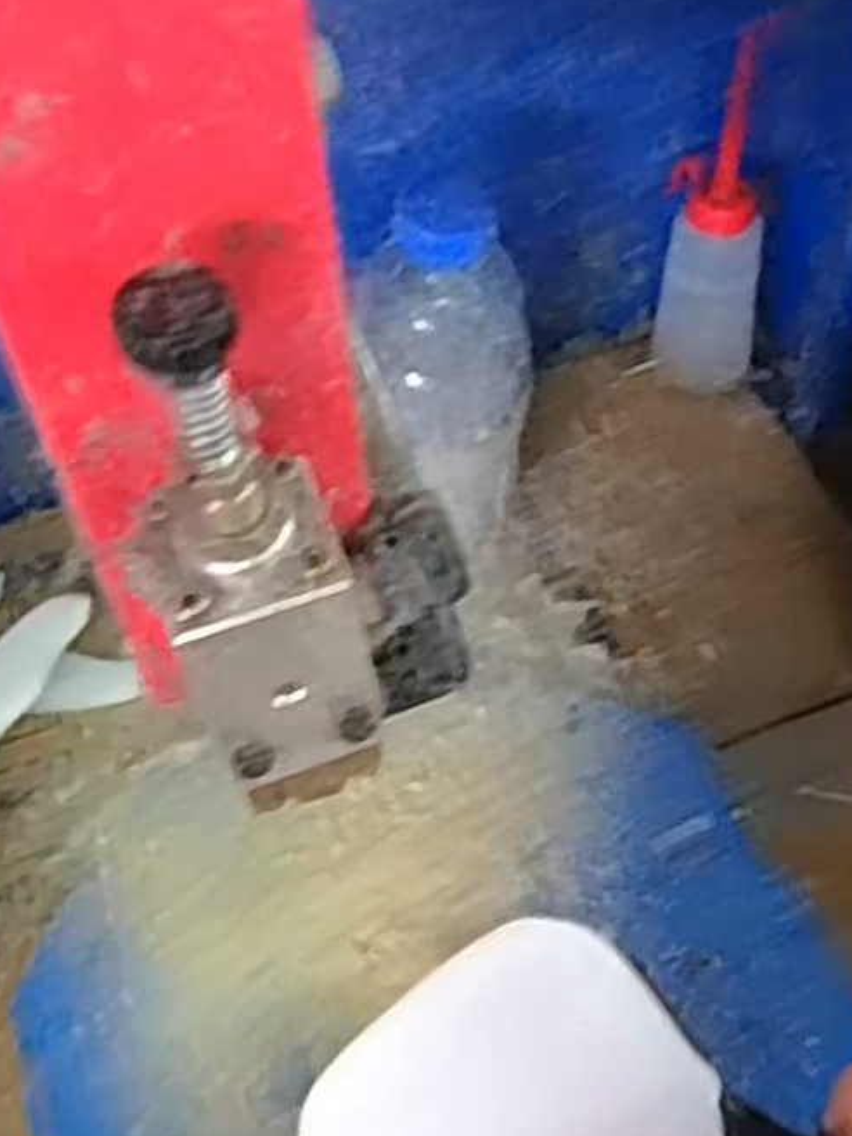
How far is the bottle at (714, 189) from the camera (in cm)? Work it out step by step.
Edge pixels: (745, 31), (706, 395)
Real span ≈ 18.0 cm
Apparent span = sqrt((745 - 706)^2 + (395 - 31)^2) = 366 px
Focal length ≈ 1310 px
Depth = focal length * real span / apparent span = 1310 * 18.0 / 366 = 64.4 cm
